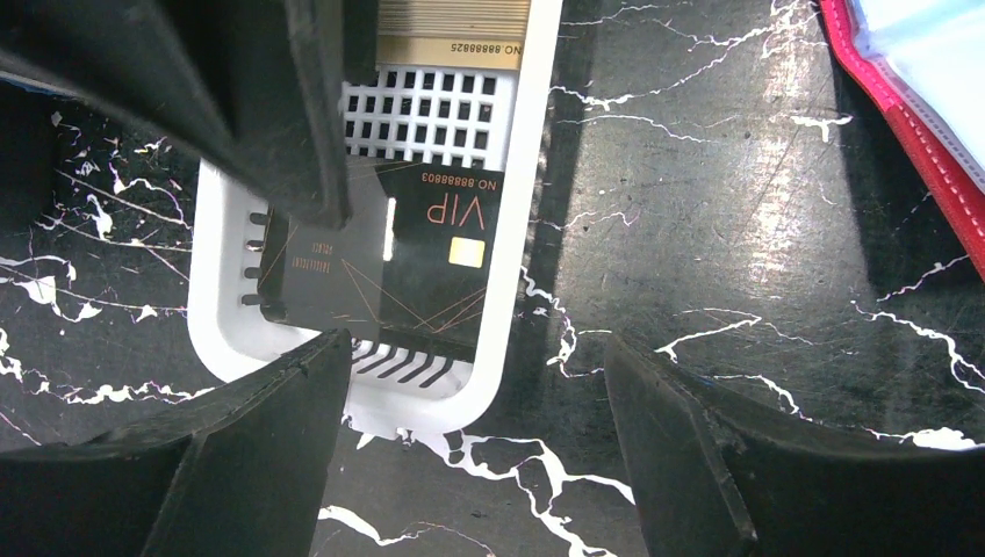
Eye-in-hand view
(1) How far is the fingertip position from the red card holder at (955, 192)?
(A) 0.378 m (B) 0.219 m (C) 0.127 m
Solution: C
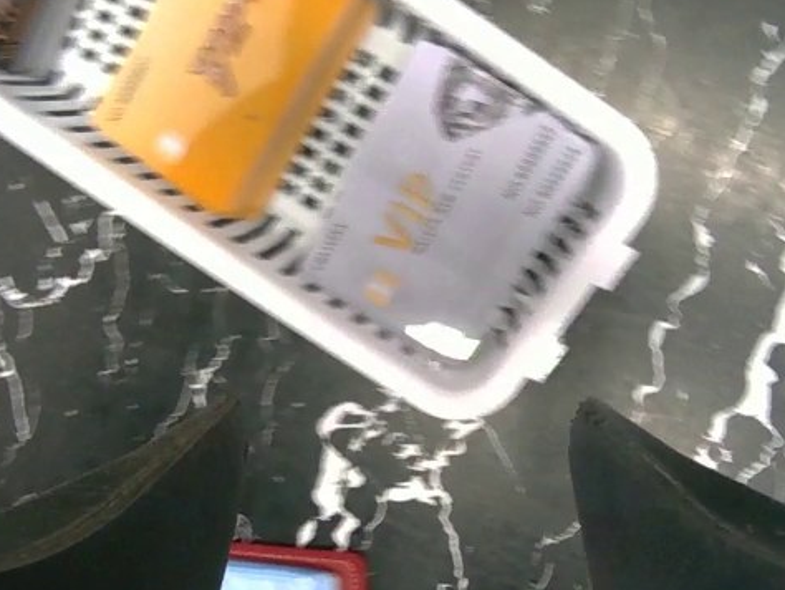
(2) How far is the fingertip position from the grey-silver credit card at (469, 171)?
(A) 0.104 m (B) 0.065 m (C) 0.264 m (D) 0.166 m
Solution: A
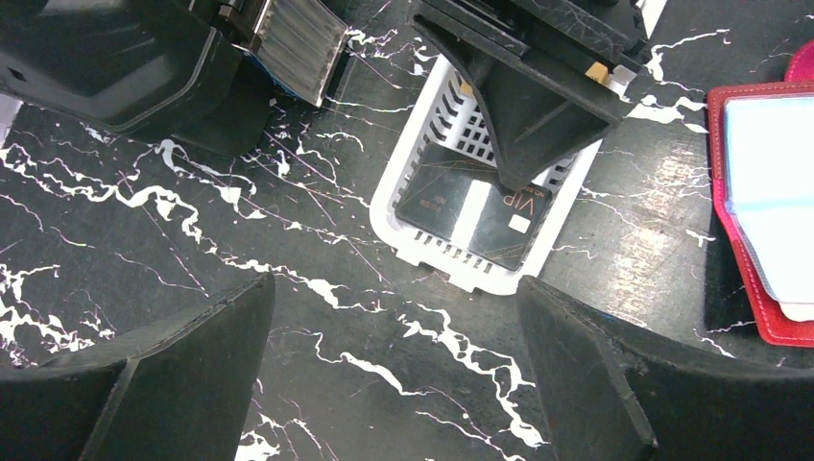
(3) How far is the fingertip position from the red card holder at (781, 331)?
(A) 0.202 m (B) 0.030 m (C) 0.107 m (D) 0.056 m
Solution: A
